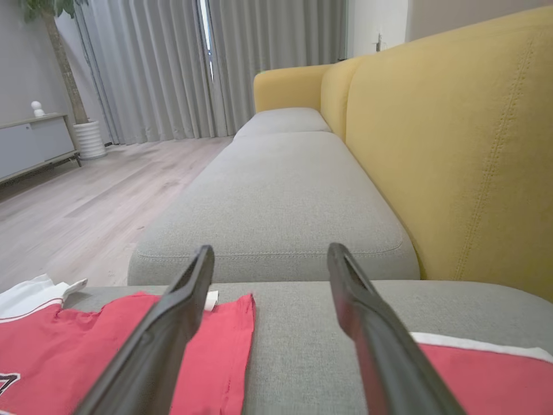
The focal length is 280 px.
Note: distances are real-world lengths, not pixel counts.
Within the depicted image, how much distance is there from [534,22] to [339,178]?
0.46 m

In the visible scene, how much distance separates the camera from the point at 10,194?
81.60 inches

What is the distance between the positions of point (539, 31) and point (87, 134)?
3411 millimetres

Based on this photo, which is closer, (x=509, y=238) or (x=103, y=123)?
(x=509, y=238)

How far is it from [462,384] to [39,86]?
3.63 metres

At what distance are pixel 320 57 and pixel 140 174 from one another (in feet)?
7.39

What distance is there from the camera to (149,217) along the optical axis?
4.910 feet

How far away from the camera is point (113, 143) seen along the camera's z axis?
3660 millimetres

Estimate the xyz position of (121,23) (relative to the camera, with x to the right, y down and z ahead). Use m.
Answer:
(-1.712, -2.024, 3.161)

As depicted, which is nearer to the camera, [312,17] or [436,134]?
[436,134]

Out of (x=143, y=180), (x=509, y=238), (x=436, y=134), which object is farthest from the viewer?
(x=143, y=180)

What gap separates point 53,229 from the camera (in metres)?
1.43

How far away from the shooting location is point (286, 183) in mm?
721

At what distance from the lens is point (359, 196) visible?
0.65m

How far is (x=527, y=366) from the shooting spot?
0.20 metres

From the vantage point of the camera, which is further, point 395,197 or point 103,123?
point 103,123

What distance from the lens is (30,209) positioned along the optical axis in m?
1.74

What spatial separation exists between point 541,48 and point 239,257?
490 millimetres

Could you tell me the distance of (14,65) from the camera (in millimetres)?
2374

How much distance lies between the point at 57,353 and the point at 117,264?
935mm

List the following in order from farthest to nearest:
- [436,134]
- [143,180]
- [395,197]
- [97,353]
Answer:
[143,180] → [395,197] → [436,134] → [97,353]

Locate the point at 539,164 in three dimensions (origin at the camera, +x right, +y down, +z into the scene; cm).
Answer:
(32.8, -5.4, 36.0)

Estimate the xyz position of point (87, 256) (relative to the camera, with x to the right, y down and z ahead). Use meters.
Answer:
(-0.808, 0.207, 1.163)
